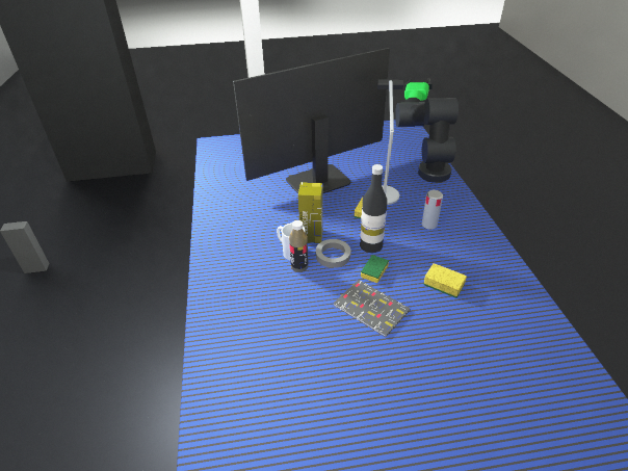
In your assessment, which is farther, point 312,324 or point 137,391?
point 137,391

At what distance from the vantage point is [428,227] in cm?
159.5

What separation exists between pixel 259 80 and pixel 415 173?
0.749 meters

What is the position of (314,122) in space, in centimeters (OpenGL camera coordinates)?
(0.2, 40.0, -164.3)

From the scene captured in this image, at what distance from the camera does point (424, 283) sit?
4.582 feet

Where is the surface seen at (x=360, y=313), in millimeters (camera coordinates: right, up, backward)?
(131, -219, -1310)

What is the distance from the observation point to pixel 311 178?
1.850m

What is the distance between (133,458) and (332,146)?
136.7 cm

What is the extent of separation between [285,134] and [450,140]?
0.629 m

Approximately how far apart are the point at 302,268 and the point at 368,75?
29.63 inches

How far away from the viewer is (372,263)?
56.79 inches

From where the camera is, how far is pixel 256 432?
3.473 feet

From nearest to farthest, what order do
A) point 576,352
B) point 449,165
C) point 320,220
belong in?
point 576,352 < point 320,220 < point 449,165

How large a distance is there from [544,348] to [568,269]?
1.391 metres

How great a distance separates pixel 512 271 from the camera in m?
1.440

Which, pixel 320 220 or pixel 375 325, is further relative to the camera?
pixel 320 220

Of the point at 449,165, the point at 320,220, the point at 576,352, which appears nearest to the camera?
the point at 576,352

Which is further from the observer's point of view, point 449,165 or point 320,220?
point 449,165

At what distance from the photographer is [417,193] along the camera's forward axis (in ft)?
5.812

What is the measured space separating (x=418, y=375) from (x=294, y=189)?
0.890 m

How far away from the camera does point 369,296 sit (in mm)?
1358

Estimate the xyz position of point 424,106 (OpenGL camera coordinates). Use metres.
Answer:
(0.424, 0.493, -1.782)

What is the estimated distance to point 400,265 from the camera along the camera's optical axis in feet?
4.824
